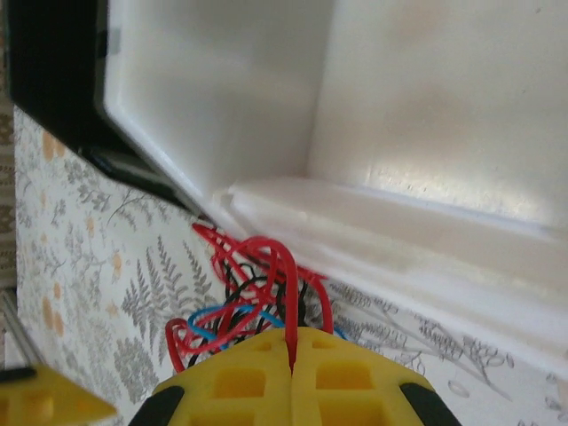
Prompt: Range to the white tray near column 355, row 133? Roughly is fine. Say it as you would aloud.
Response: Thirteen centimetres

Prompt: what is distance of the surface at column 19, row 144 to the camera
Roughly is fine. Say it as you would aloud.
Response: Forty-five centimetres

Prompt: Estimate how far from the lens the surface at column 387, row 146 is. Roughly is fine. Say it as you would aloud.
Response: Twelve centimetres

Prompt: I need to know: is the white bin near column 355, row 115 over 30 centimetres from the camera? Reply YES or NO.
Response: NO

Prompt: Compare the surface at column 521, row 209 with the surface at column 302, row 179: which one is closer to the camera?
Response: The surface at column 521, row 209

Prompt: What's the depth to the surface at column 46, row 34? Roughly is fine. Say it as you would aloud.
Response: Seventeen centimetres

